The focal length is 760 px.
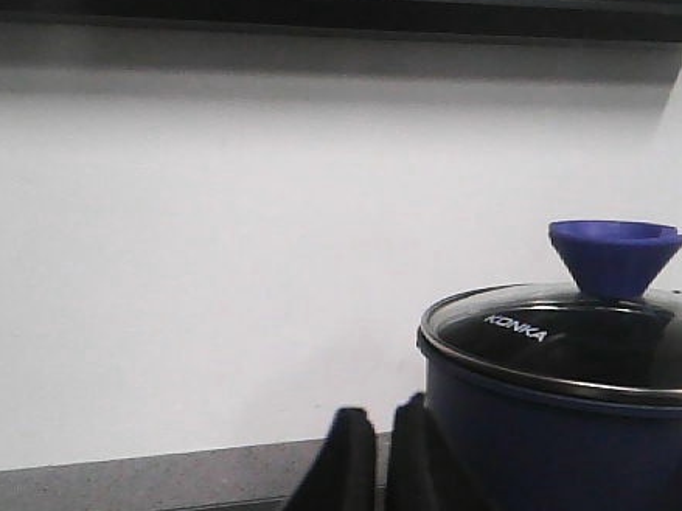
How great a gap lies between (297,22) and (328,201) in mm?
137

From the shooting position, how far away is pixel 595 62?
1.958 ft

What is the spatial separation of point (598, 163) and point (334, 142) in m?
0.219

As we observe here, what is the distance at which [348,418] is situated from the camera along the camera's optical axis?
0.107m

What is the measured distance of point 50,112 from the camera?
1.705 feet

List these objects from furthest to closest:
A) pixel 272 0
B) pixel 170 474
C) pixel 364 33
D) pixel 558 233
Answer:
pixel 170 474, pixel 364 33, pixel 272 0, pixel 558 233

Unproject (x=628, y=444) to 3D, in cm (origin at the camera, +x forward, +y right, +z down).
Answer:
(26.7, 10.1, 6.7)

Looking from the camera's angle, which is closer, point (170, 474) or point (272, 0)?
point (272, 0)

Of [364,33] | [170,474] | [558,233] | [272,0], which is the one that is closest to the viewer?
[558,233]

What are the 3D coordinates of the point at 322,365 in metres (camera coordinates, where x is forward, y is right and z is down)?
(0.589, -0.014, 0.084)

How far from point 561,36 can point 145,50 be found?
285mm

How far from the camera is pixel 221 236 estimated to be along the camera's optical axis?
0.555 meters

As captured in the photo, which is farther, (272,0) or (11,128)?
(11,128)

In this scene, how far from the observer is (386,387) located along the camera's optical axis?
60.3cm

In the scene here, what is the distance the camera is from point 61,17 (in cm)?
46.4

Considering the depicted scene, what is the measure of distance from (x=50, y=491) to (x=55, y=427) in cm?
4.9

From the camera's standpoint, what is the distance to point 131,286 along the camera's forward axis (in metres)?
0.548

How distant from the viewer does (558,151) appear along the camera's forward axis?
1.971 ft

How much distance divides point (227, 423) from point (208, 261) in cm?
12.4

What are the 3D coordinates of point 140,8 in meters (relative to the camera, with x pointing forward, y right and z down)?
(0.461, -0.118, -0.146)

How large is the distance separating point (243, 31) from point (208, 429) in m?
0.287

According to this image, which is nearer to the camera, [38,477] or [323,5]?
[323,5]

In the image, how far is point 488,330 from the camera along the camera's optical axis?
321 millimetres
